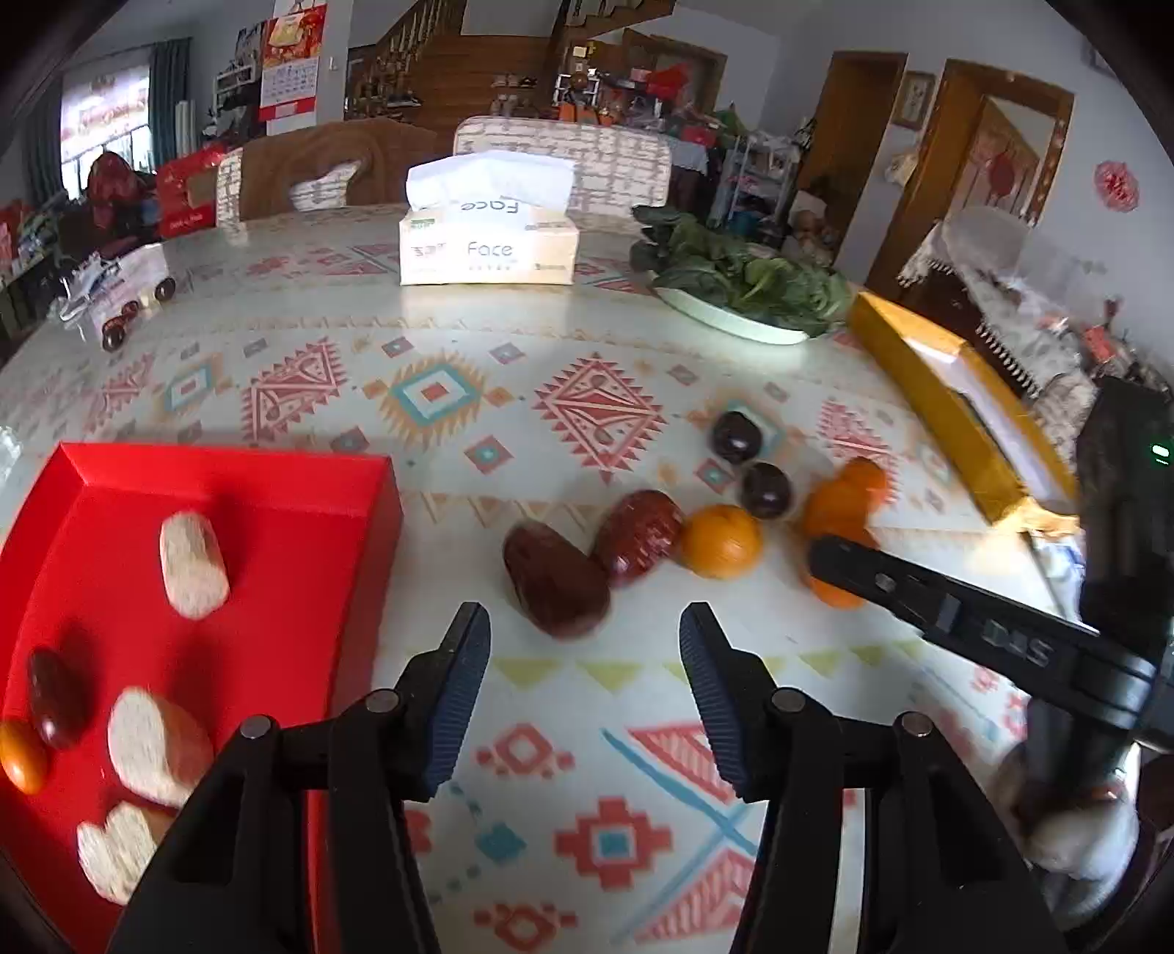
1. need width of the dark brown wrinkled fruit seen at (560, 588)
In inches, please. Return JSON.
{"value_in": 1.1}
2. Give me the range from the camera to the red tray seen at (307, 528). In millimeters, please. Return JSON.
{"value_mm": 162}
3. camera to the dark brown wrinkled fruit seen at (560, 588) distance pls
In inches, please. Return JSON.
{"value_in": 5.5}
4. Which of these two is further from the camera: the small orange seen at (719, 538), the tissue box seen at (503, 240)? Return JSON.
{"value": "tissue box"}
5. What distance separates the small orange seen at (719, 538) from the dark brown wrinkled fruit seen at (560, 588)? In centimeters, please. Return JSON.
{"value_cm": 6.4}
